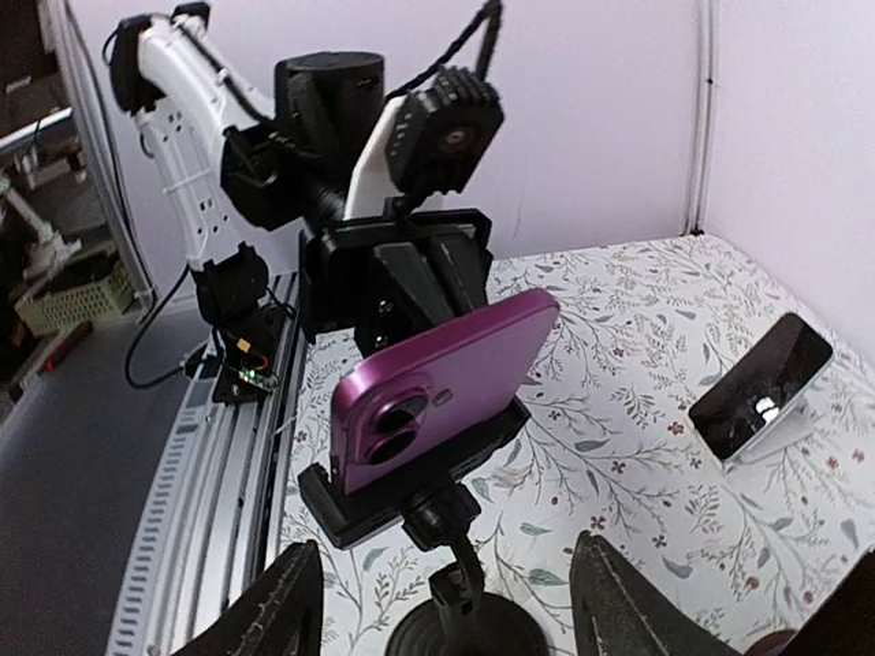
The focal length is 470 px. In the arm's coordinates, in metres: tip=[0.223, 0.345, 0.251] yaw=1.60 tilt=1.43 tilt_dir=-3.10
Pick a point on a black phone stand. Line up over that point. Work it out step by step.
Black phone stand: at (353, 518)
Where the gripper would land: below the image
Offset right in the image: about -0.029 m
Offset up in the image: about 0.028 m
Image right, in the arm's axes = (cos(yaw), sin(yaw)) = (cos(1.60), sin(1.60)) = (-0.029, 1.000)
Image up, in the arm's axes = (-sin(yaw), cos(yaw)) = (-1.000, -0.029)
Move = offset right * image right + offset up * image up = -0.029 * (-0.029, 1.000) + 0.028 * (-1.000, -0.029) = (-0.027, -0.030) m
Target = tip + move = (0.223, 0.345) + (-0.027, -0.030) = (0.196, 0.315) m
Distance to move = sqrt((-0.027)^2 + (-0.030)^2) = 0.040 m
Lined up before moving (within 0.02 m)? 0.040 >= 0.02, so no
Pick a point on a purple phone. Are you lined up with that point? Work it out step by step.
Purple phone: at (447, 379)
Where the gripper would land: below the image
Offset right in the image: about 0.003 m
Offset up in the image: about 0.041 m
Image right, in the arm's axes = (cos(yaw), sin(yaw)) = (cos(1.60), sin(1.60)) = (-0.029, 1.000)
Image up, in the arm's axes = (-sin(yaw), cos(yaw)) = (-1.000, -0.029)
Move = offset right * image right + offset up * image up = 0.003 * (-0.029, 1.000) + 0.041 * (-1.000, -0.029) = (-0.041, 0.002) m
Target = tip + move = (0.223, 0.345) + (-0.041, 0.002) = (0.182, 0.347) m
Distance to move = sqrt((-0.041)^2 + 0.002^2) = 0.041 m
Lined up (within 0.02 m)? 0.041 >= 0.02, so no
